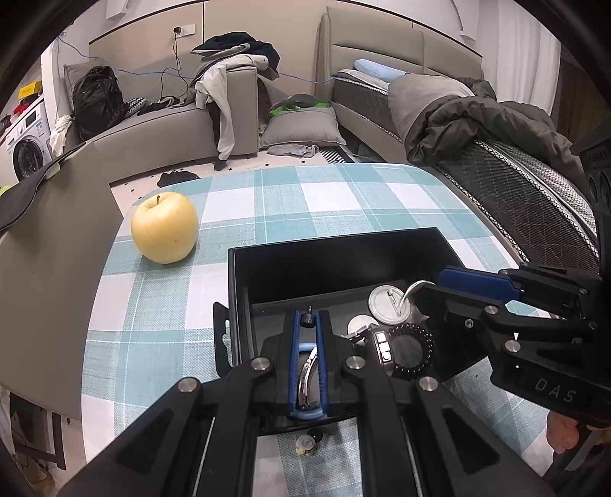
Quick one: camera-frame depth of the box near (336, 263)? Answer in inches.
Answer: approx. 7.3 in
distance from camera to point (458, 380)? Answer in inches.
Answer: approx. 6.2 in
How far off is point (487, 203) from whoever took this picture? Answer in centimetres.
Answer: approx. 52.4 cm
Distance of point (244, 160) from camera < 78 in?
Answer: yes
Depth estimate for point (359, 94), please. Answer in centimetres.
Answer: approx. 104.5 cm
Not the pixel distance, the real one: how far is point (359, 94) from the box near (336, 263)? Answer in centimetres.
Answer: approx. 129.2 cm
